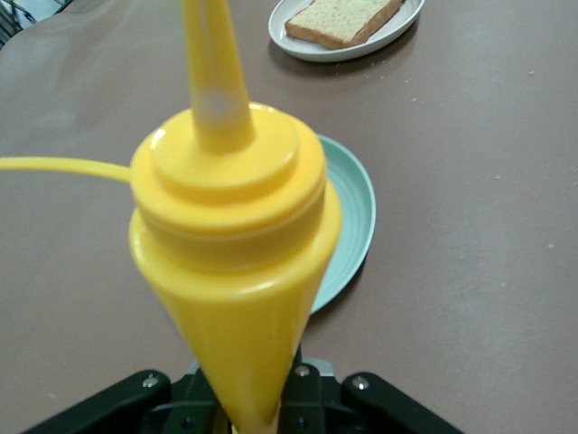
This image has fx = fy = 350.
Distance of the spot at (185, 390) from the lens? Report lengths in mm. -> approximately 111 millimeters
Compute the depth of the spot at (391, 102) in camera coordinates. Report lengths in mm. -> approximately 367 millimeters
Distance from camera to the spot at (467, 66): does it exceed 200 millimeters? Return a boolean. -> true
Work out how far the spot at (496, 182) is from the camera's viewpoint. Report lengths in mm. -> approximately 289 millimeters
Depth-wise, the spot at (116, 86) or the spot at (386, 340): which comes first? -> the spot at (386, 340)
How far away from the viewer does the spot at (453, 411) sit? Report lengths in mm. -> approximately 215 millimeters
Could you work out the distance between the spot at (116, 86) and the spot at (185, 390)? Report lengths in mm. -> approximately 545 millimeters
